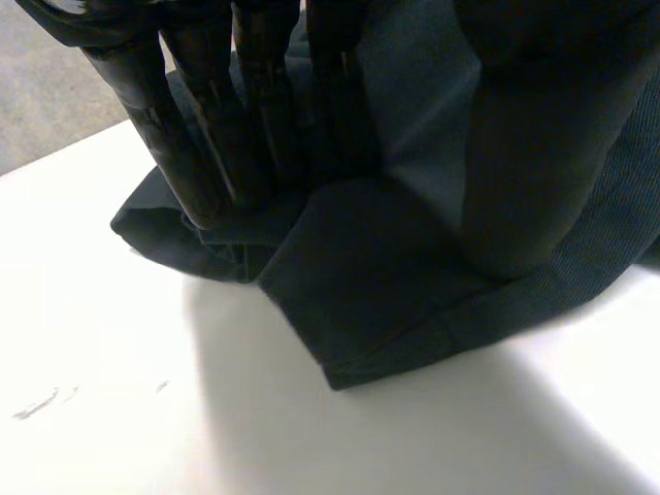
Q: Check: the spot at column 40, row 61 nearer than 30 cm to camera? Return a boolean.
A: false
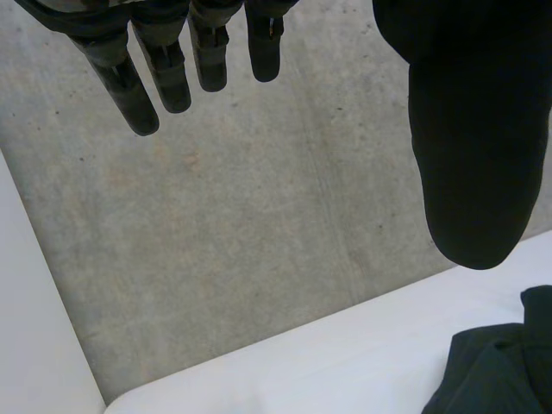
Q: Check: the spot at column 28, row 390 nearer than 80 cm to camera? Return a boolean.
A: true
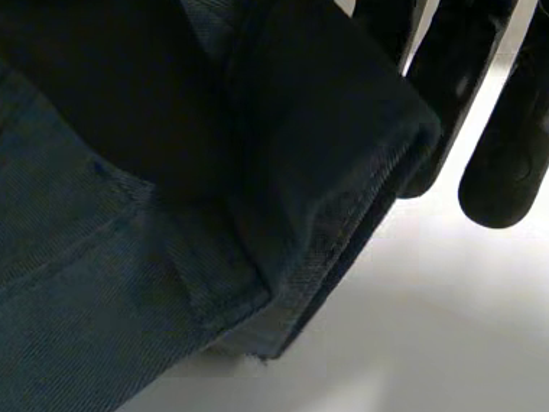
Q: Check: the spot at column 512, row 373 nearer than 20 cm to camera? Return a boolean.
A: false
